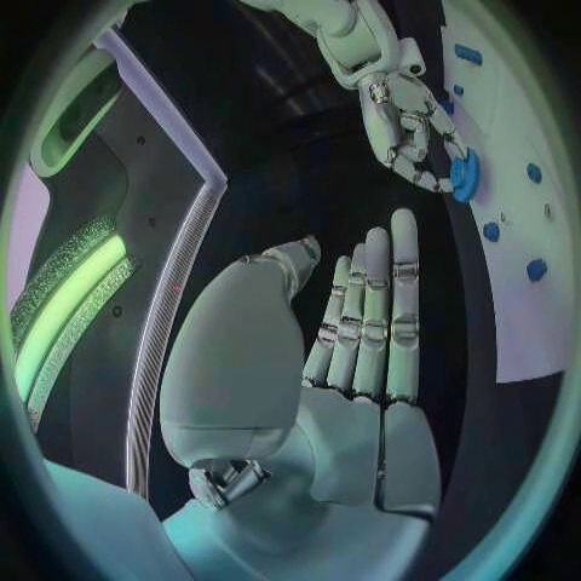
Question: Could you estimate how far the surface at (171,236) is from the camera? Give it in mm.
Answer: About 1274 millimeters.

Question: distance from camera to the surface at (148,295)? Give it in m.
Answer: About 1.113 meters.

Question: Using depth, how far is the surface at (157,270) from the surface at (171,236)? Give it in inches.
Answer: About 11.4 inches.

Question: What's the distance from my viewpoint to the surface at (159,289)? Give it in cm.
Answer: About 118.9 centimeters.

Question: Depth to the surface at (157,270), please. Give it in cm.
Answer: About 118.5 centimeters.

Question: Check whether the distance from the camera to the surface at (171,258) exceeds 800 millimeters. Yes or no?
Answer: Yes.

